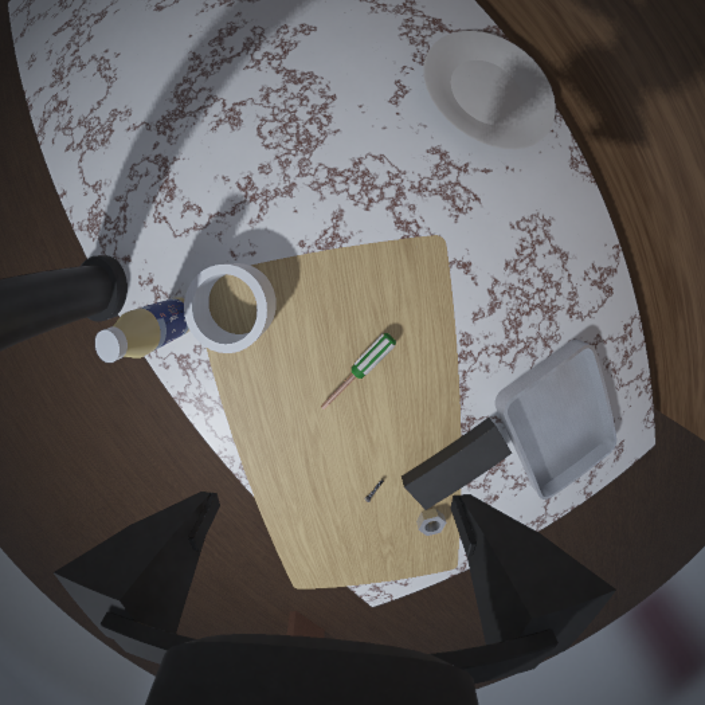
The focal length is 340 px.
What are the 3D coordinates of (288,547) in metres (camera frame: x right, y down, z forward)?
(-0.107, 0.325, 0.496)

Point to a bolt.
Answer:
[375,489]

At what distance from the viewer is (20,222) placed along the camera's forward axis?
1.037m

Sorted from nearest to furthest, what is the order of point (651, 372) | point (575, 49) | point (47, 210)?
point (575, 49) < point (651, 372) < point (47, 210)

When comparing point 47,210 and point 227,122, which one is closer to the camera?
point 227,122

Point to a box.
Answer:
(457,465)

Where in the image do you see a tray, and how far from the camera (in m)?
(559, 418), 0.437 m

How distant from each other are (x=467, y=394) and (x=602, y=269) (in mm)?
269

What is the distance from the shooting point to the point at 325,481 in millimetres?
457

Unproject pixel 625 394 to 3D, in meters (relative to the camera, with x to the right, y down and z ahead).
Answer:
(0.452, 0.067, 0.434)

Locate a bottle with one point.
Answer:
(143, 331)

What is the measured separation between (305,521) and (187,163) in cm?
53.1

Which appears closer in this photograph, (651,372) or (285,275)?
(285,275)

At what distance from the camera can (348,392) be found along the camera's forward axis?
0.421 meters

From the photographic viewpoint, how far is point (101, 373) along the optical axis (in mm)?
1261

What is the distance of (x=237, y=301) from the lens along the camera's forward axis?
15.23 inches

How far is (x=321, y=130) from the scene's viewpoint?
1.096 feet

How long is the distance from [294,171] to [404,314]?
0.697 feet

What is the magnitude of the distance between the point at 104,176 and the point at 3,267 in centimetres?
172.8

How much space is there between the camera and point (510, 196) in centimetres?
35.6

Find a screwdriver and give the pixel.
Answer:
(365, 363)

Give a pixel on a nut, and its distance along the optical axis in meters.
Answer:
(434, 525), 0.476 meters

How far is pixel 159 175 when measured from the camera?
0.339 metres
